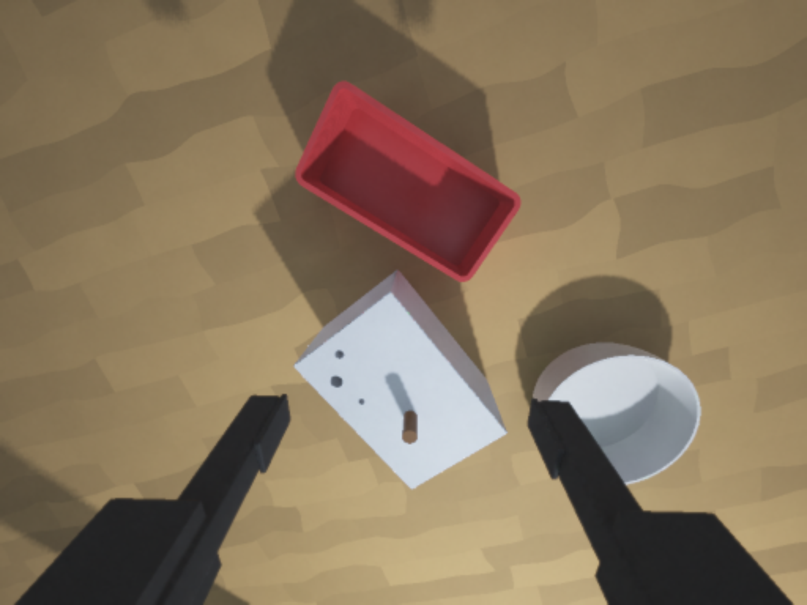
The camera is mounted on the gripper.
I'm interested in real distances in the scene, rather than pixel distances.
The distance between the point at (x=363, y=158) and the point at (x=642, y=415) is 27.8 centimetres.
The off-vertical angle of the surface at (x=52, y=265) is 90°.
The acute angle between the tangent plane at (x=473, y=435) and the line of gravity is 90°.
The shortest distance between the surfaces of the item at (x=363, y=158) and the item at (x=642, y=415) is 9.4 centimetres.
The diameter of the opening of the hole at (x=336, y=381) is 0.8 centimetres.
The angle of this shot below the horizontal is 73°.
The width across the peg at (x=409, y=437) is 0.9 centimetres.
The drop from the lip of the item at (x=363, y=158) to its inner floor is 3.6 centimetres.
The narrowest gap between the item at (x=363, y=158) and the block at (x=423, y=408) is 2.0 centimetres.
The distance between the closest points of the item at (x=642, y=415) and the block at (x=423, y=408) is 3.1 centimetres.
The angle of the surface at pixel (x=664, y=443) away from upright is 5°.
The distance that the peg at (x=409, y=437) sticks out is 1.8 centimetres.
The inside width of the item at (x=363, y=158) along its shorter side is 5.0 centimetres.
